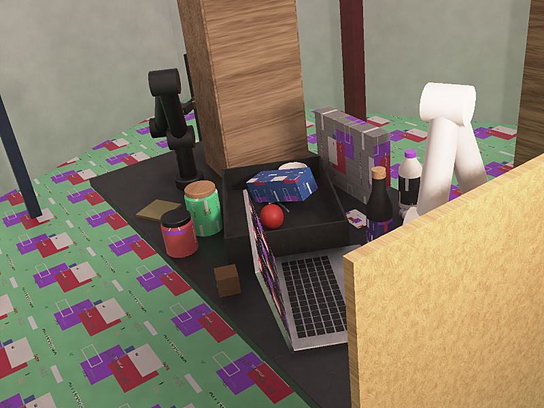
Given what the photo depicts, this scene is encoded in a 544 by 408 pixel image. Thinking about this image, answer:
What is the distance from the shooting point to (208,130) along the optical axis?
1.77 m

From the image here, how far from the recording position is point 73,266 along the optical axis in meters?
2.65

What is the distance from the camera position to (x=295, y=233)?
4.381 ft

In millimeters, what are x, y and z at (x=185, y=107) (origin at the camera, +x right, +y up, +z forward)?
(-309, 346, 2004)

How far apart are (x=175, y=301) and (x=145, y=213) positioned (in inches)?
31.51

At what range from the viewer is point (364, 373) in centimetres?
78.1

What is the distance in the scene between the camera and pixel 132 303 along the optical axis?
2.35m

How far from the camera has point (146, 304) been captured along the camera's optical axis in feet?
7.66

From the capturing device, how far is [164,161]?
6.463ft

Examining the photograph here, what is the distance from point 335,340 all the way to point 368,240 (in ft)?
0.95

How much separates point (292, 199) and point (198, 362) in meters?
0.83

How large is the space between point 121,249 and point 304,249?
1616 mm

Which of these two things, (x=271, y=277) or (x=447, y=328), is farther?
(x=271, y=277)

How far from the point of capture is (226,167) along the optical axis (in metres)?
1.72

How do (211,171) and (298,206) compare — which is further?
(211,171)

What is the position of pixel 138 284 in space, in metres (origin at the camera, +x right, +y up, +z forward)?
(-0.591, -0.356, 2.467)

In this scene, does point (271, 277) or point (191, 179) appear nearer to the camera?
point (271, 277)
